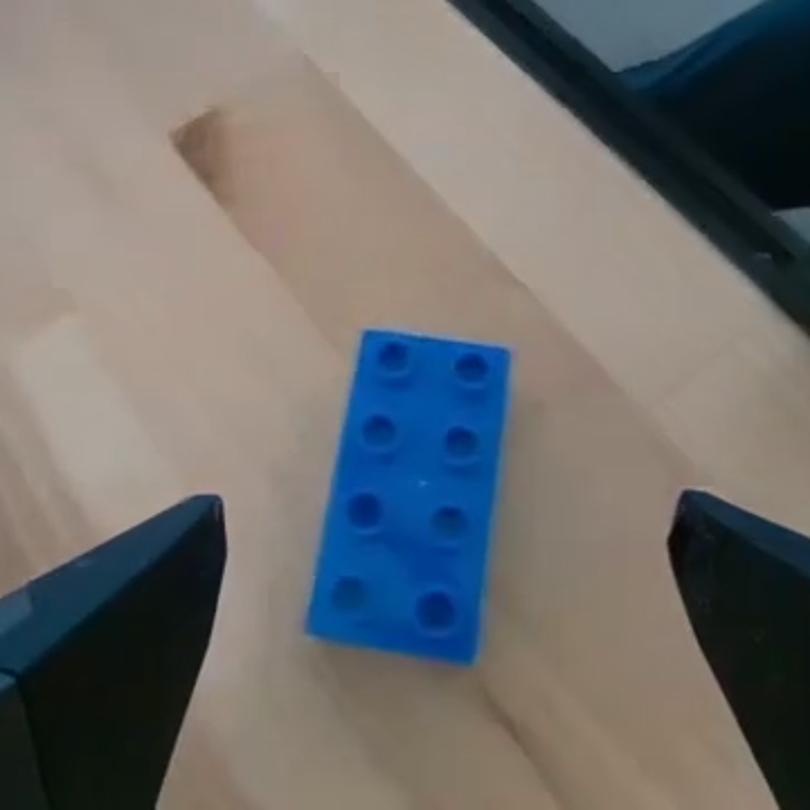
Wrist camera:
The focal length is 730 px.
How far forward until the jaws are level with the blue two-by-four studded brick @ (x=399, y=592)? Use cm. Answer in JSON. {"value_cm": 2}
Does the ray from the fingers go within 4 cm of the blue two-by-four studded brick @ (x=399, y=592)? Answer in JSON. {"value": true}
